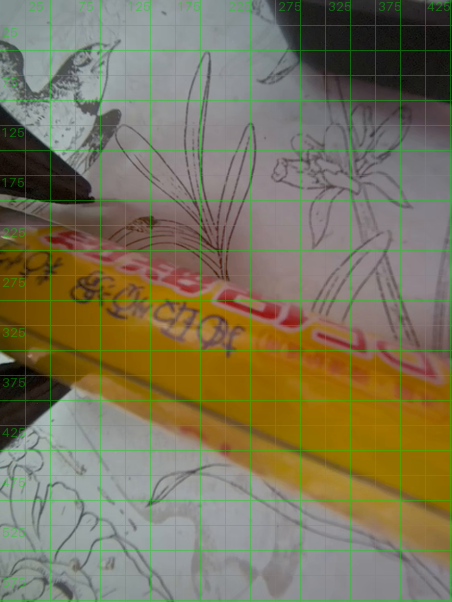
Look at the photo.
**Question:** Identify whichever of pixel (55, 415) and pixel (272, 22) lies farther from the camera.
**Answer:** pixel (55, 415)

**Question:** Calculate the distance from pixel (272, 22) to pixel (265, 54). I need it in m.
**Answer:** 0.010

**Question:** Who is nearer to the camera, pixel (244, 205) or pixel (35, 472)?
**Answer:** pixel (244, 205)

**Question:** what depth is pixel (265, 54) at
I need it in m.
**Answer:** 0.082

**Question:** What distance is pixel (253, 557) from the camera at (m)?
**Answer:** 0.097

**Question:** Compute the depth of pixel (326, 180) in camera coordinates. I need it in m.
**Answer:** 0.082

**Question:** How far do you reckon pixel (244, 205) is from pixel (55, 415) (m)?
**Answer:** 0.105

